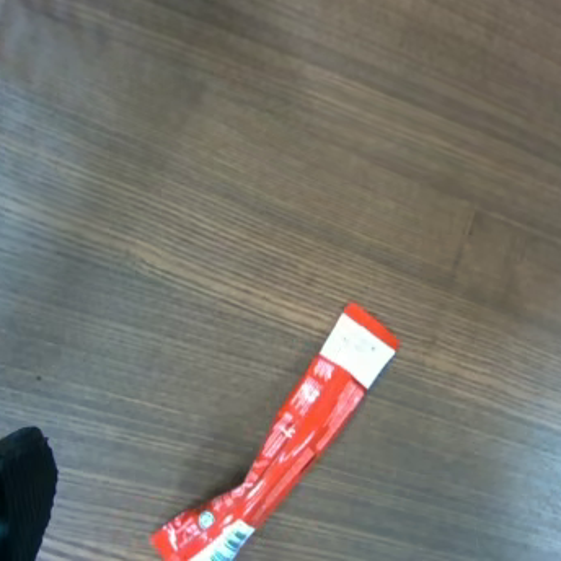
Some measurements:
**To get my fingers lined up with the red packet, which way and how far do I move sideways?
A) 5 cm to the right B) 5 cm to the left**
B) 5 cm to the left

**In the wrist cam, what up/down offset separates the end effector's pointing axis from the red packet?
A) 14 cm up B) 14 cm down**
B) 14 cm down

